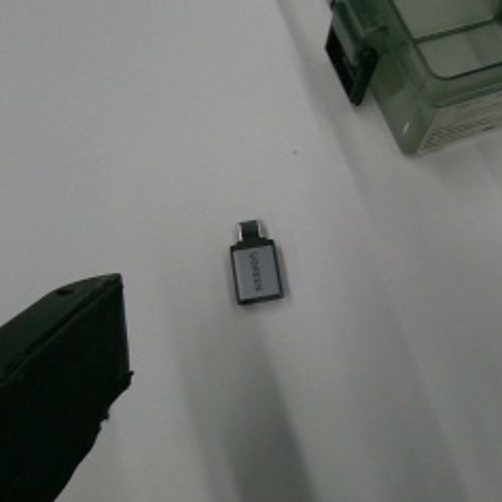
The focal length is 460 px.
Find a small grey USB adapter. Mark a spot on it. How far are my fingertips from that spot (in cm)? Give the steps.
Where the fingertips would meet: pixel (340, 280), depth ≈ 11.2 cm
Small grey USB adapter: pixel (253, 253), depth ≈ 14.4 cm
Ahead = object depth - fingertip depth = 14.4 - 11.2 = 3.2 cm
Right of the fingertips ≈ -2.5 cm
Down from the fingertips ≈ -0.7 cm
Distance = √(ahead² + right² + down²) = √(3.2² + (-2.5)² + (-0.7)²) = 4.1 cm
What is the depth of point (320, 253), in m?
0.152
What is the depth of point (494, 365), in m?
0.142
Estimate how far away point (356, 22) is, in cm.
14.3
